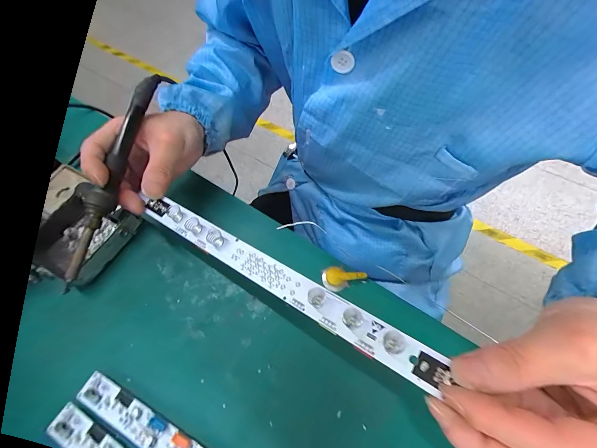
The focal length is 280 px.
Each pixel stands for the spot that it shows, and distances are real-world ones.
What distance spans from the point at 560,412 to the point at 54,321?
378 millimetres

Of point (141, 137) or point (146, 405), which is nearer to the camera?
point (146, 405)

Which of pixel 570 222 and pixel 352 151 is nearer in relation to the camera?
pixel 352 151

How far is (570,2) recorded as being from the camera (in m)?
0.152

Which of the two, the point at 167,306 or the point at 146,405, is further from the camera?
the point at 167,306

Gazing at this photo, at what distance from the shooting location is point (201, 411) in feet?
0.754

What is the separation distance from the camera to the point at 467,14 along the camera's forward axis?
167mm

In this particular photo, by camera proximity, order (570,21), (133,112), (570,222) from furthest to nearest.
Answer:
(570,222), (133,112), (570,21)

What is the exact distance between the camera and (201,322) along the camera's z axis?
10.54 inches

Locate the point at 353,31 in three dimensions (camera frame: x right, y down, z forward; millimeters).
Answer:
(40, -139, 206)

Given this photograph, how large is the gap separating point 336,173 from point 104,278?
0.912 feet

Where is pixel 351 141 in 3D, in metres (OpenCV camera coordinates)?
(0.053, -0.081, 0.283)

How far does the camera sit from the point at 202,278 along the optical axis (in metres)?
0.287

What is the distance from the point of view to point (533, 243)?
3.388 ft

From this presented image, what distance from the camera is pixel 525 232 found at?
105.5 cm

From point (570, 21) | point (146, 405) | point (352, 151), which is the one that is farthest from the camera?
point (352, 151)

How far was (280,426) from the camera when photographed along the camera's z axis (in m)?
0.223

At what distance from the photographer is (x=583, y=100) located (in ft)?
0.563

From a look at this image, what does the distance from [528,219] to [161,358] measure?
51.21 inches

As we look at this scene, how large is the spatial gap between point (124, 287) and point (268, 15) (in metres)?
0.312

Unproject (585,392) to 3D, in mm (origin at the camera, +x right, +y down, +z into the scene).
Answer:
(128, 75, 127)

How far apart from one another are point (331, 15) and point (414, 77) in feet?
0.263

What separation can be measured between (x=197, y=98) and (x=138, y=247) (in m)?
0.171
